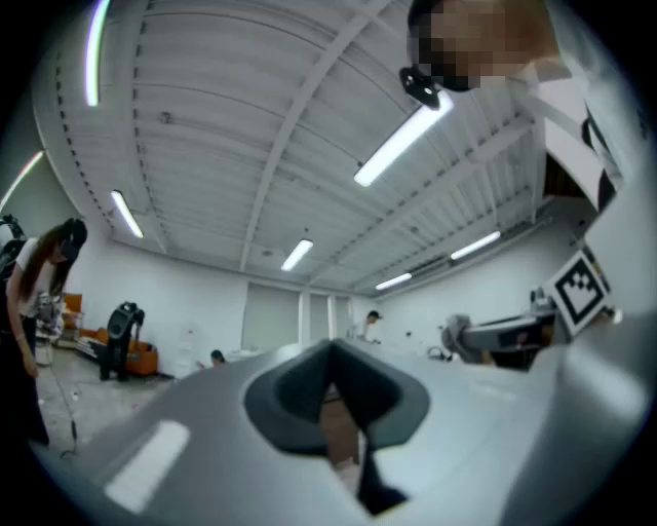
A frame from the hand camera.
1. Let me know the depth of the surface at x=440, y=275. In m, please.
3.870 m.
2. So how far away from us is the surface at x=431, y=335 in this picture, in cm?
398.7 cm.
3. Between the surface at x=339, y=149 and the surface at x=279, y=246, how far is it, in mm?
2140 mm.
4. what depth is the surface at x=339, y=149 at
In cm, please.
144.4 cm.
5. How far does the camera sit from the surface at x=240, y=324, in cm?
320.1 cm.
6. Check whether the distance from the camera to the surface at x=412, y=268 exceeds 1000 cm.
Nope.
